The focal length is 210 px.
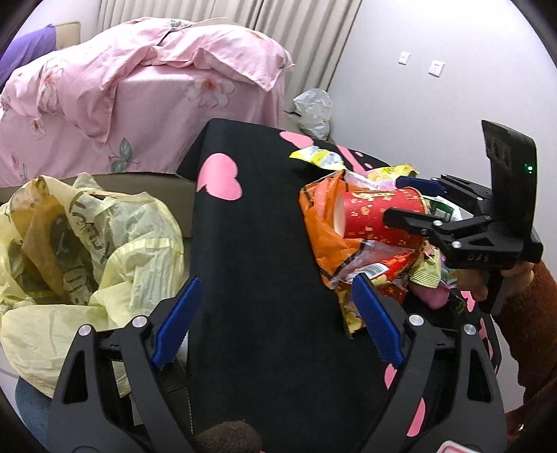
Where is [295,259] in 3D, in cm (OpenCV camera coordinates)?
(1.7, 3.3, 19.0)

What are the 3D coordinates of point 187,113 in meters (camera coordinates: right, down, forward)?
(-0.195, -0.238, 0.398)

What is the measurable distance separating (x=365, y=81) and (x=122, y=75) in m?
1.562

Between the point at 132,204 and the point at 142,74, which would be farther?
the point at 142,74

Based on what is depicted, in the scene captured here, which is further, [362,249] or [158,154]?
[158,154]

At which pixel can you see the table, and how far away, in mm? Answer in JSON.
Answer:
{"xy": [258, 244], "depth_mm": 186}

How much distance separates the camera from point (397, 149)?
983 millimetres

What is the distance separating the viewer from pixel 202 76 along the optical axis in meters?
0.352

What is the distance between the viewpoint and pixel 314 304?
0.164 m

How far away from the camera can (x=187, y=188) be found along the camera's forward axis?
541 millimetres

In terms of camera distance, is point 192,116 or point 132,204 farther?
point 192,116

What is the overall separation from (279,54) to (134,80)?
0.326 m

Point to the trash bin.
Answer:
(80, 240)

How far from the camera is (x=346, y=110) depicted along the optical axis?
151.8 cm

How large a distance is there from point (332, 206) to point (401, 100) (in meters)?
1.175

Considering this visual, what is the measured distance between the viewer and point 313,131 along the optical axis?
170.5cm

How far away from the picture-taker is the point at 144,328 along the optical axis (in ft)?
0.206

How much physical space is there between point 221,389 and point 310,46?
7.685ft

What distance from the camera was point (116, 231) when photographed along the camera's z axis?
175mm
